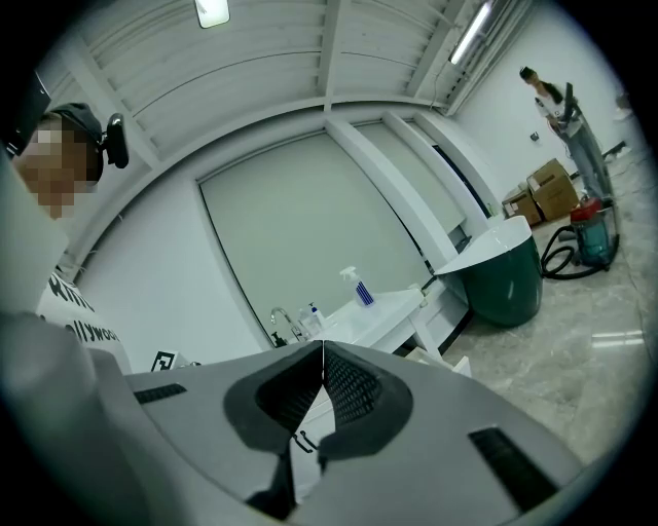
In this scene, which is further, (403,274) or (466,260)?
(403,274)

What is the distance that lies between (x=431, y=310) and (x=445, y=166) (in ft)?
5.98

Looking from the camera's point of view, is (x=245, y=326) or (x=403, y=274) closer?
(x=245, y=326)

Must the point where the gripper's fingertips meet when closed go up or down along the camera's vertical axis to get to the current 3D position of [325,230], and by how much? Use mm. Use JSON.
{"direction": "up", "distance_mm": 365}

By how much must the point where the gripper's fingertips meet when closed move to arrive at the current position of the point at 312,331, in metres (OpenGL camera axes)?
(-0.068, -0.322, -0.760)

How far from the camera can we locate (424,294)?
109.8 centimetres

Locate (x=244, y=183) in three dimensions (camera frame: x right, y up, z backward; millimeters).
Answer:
(-787, 818, -1312)

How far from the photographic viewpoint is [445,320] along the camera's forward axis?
1040 millimetres

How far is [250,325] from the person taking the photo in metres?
0.94

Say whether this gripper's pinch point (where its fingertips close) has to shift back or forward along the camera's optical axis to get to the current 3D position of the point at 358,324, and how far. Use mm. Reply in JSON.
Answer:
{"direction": "forward", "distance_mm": 583}

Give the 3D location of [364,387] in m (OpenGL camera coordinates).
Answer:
(0.019, -0.058, -0.063)

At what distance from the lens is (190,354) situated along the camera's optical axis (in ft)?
2.51

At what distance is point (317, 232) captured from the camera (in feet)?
4.25

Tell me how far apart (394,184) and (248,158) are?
5.040 feet

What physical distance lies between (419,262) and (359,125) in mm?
2023

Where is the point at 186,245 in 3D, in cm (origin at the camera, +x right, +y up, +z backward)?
(-104.4, 16.7, -94.0)

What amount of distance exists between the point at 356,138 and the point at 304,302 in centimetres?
177.3

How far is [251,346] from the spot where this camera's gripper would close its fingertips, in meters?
0.98

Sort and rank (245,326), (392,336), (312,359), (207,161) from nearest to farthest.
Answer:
(312,359), (392,336), (245,326), (207,161)

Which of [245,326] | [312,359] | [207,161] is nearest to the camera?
[312,359]

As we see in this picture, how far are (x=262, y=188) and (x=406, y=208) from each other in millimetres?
1367

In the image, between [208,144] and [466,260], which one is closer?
[466,260]

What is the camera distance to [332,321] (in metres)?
0.92

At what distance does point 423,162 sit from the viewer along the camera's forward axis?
1694 mm

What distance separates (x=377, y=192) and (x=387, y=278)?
90.2cm

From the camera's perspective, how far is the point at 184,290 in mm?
866

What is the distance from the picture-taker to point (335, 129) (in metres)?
1.47
